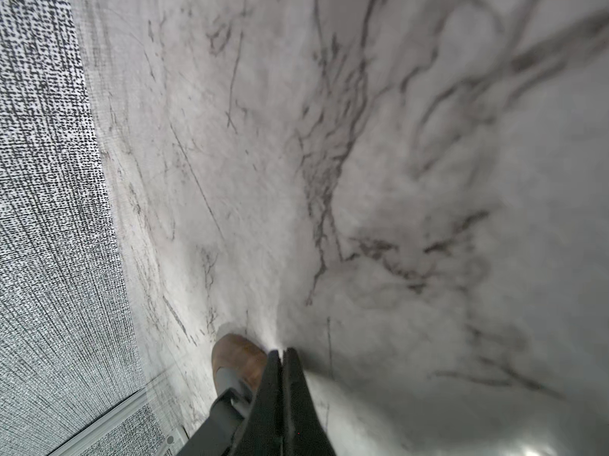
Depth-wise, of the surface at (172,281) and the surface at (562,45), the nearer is the surface at (562,45).
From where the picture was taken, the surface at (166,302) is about 215 mm away.
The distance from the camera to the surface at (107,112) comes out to 161 mm.
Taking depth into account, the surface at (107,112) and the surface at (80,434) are 976 mm apart.
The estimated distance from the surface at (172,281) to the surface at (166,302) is 49 mm.
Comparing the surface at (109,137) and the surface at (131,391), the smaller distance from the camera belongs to the surface at (109,137).
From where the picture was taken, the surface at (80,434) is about 698 mm away.
